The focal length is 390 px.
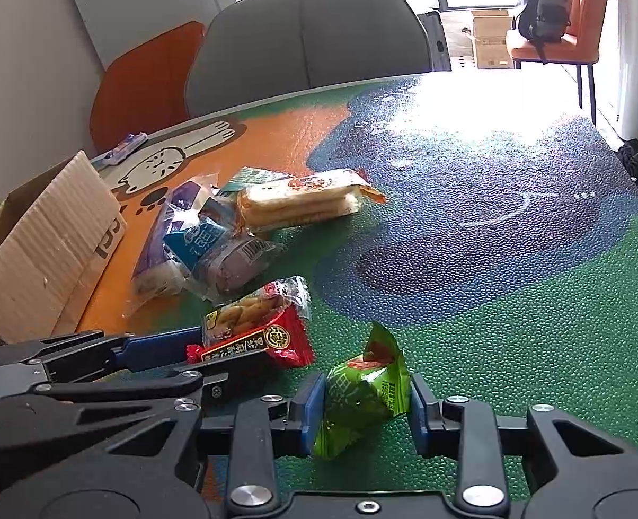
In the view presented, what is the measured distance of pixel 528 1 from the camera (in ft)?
4.237

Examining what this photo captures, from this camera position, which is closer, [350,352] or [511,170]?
[350,352]

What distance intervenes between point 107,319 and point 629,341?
35.5 cm

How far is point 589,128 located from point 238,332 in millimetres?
343

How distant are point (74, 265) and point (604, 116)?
2241 mm

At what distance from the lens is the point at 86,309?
30.7 cm

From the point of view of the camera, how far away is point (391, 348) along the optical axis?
13.8 centimetres

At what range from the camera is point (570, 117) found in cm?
30.8

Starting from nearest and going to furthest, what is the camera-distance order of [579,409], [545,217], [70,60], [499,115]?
1. [579,409]
2. [545,217]
3. [499,115]
4. [70,60]

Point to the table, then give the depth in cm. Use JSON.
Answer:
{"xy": [542, 266], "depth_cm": 20.0}

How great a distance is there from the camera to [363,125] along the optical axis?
1.279 feet

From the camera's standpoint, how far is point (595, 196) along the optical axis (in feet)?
0.742

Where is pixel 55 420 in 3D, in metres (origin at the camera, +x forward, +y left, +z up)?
(0.101, 0.089, -0.050)

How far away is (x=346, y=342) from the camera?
0.675ft

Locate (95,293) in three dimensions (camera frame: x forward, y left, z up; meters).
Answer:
(0.320, 0.206, -0.027)

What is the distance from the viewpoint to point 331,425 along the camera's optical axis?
12.8 cm

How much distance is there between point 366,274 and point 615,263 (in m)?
0.152

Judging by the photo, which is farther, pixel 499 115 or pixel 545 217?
pixel 499 115
